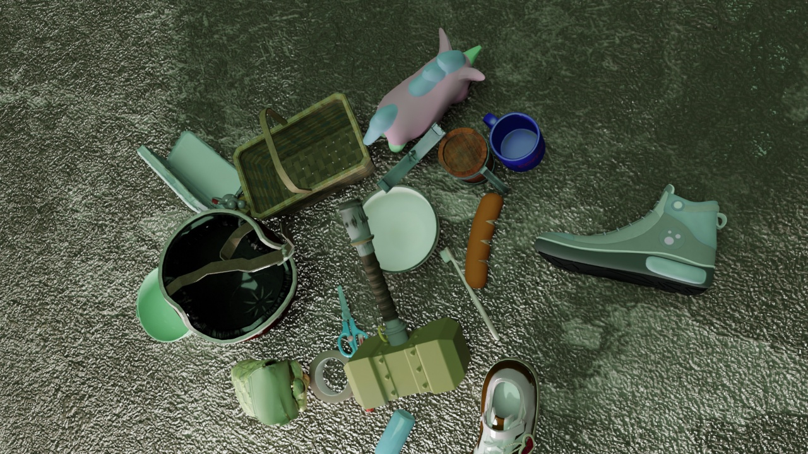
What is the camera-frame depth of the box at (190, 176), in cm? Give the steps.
Opposite edges: (137, 149), (245, 204)
Actual span across the line of sight ≈ 24.4 cm
Span in the image = √((245 - 137)² + (204 - 149)²) = 121 px
Focal length ≈ 580 px
Distance = focal length × actual span / span in the image = 580 × 24.4 / 121 = 117.0 cm
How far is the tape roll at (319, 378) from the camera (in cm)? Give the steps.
Opposite edges: (331, 350), (331, 403)
Actual span across the line of sight ≈ 9.7 cm
Span in the image = 403 - 350 = 53 px
Distance = focal length × actual span / span in the image = 580 × 9.7 / 53 = 106.2 cm
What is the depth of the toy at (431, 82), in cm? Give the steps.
Opposite edges: (479, 46), (392, 151)
Actual span across the line of sight ≈ 22.9 cm
Span in the image = √((479 - 392)² + (151 - 46)²) = 136 px
Distance = focal length × actual span / span in the image = 580 × 22.9 / 136 = 97.7 cm
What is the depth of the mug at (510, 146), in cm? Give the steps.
Opposite edges: (489, 141), (544, 141)
Actual span across the line of sight ≈ 9.2 cm
Span in the image = 544 - 489 = 55 px
Distance = focal length × actual span / span in the image = 580 × 9.2 / 55 = 97.0 cm
